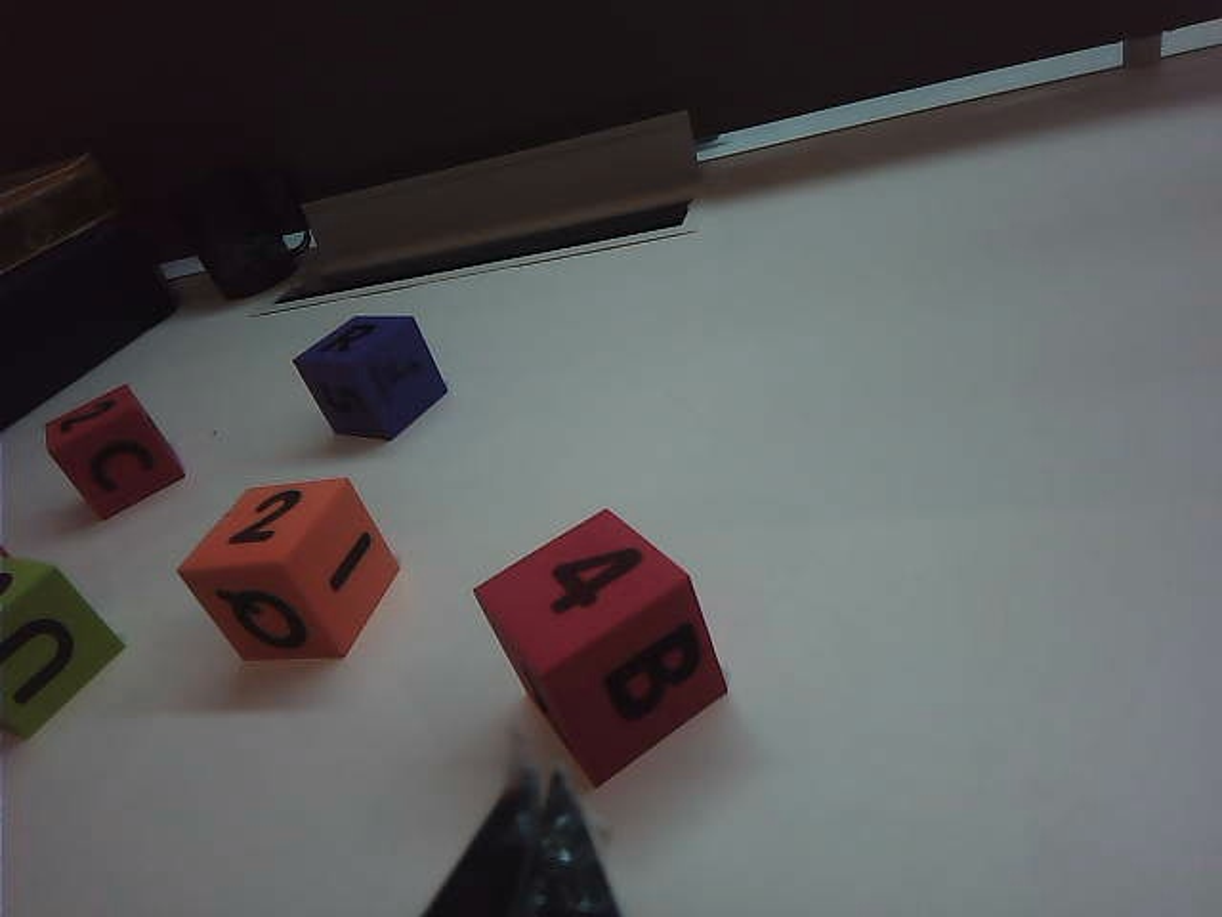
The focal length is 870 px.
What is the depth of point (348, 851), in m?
0.265
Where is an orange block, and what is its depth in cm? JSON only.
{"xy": [294, 568], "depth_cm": 32.0}
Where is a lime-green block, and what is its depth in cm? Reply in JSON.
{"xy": [58, 644], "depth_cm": 36.5}
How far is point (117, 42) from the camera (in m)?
0.769
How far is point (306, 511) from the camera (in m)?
0.339
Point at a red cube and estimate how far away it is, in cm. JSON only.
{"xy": [596, 619], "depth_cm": 24.2}
